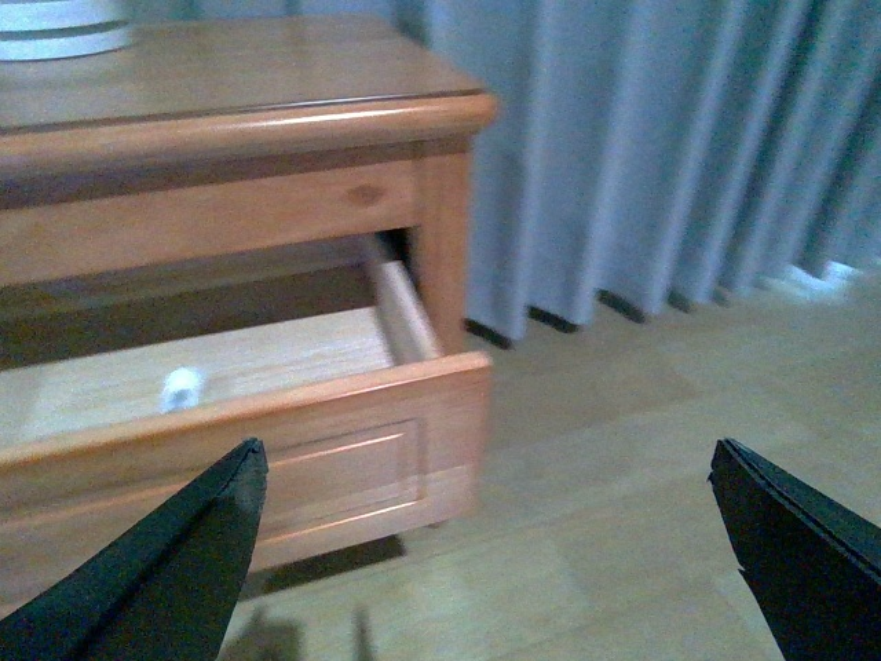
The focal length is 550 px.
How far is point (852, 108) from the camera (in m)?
0.898
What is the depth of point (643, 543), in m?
0.664
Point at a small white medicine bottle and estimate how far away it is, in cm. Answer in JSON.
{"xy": [181, 390], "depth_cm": 42.1}
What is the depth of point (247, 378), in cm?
43.3
